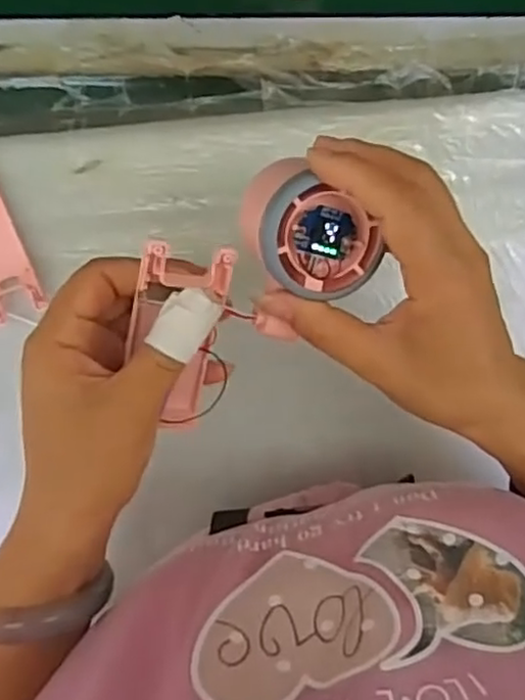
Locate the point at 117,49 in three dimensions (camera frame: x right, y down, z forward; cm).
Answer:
(-10.5, -22.3, 49.6)

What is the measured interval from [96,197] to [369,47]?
0.771 feet

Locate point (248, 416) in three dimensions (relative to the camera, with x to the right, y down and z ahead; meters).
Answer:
(-0.009, 0.047, 0.535)

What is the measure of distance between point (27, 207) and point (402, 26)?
0.31m

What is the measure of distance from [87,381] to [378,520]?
141mm

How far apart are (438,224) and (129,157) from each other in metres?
0.30

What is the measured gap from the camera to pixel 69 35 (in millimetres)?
496

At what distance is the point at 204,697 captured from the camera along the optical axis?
255 mm

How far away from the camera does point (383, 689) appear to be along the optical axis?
0.792ft

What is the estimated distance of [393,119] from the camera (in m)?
0.50

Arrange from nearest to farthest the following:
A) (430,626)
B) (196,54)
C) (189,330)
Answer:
1. (430,626)
2. (189,330)
3. (196,54)

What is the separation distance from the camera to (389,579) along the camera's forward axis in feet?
0.93

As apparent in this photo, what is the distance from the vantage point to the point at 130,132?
501 mm

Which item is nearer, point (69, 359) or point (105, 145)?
point (69, 359)

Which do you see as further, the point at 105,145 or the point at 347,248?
the point at 105,145

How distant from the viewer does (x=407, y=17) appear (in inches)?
19.98

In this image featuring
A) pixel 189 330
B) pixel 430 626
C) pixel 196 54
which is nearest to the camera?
pixel 430 626

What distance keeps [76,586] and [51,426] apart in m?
0.08

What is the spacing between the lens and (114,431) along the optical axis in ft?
0.97

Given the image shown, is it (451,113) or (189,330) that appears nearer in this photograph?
(189,330)

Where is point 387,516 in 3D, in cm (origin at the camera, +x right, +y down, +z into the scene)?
(5.7, 7.2, 31.2)

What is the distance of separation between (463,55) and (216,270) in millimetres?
323

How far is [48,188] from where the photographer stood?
49.9cm
